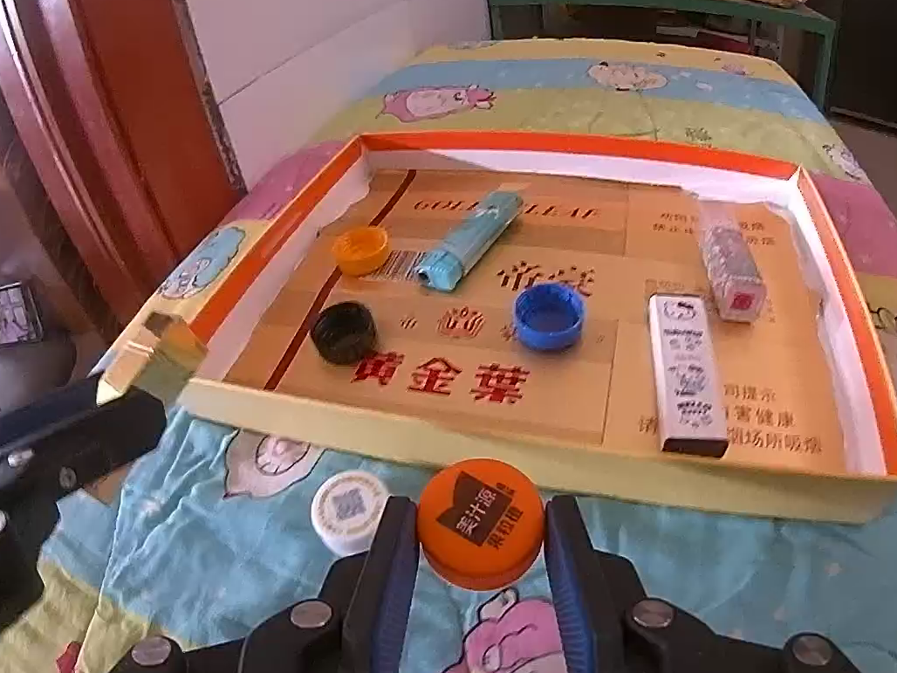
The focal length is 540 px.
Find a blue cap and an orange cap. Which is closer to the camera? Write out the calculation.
Blue cap: at (550, 312), depth ~ 24.0 cm
Orange cap: at (477, 513), depth ~ 11.8 cm
Compare the depths: 11.8 < 24.0
Answer: orange cap
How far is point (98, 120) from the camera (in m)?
0.26
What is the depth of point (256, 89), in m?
0.38
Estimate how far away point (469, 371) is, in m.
0.23
